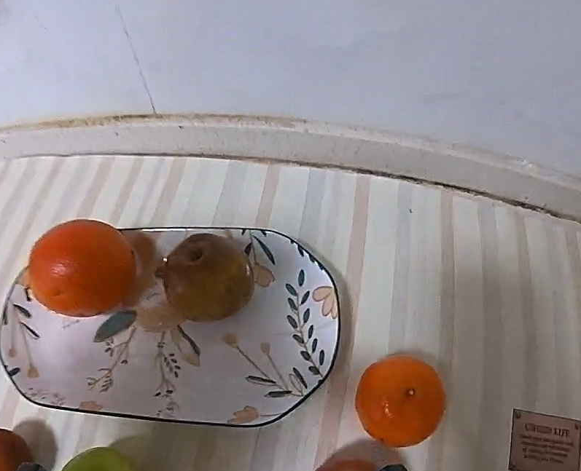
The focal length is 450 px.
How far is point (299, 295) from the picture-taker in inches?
13.78

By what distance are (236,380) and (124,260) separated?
0.122m

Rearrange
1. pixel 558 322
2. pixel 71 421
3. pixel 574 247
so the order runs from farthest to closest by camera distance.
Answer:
pixel 574 247, pixel 558 322, pixel 71 421

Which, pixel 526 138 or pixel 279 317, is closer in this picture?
pixel 279 317

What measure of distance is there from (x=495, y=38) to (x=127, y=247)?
33.1 centimetres

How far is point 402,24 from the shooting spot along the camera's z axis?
0.313 metres

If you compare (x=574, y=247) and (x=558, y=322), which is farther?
(x=574, y=247)

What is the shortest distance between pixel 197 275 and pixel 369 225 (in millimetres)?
172

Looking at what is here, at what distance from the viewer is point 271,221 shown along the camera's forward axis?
405 millimetres

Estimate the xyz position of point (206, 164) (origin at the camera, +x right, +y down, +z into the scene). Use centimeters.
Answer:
(-8.1, -7.3, 44.6)

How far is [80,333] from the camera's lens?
0.336m

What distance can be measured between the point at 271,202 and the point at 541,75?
27.2 centimetres

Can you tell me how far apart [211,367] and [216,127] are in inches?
8.95

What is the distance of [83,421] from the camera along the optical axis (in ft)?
0.987

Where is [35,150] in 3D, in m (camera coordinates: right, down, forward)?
(-0.287, -0.115, 0.462)

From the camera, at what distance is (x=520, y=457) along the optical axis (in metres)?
0.288

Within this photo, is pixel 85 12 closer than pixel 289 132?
Yes

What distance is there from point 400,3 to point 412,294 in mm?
232

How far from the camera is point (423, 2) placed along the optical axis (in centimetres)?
29.3

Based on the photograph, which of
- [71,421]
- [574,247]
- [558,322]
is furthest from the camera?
[574,247]

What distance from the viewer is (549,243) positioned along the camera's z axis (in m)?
0.400

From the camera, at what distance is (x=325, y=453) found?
0.293 m

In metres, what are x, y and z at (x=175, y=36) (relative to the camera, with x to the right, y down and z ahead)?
(-0.087, -0.173, 0.348)
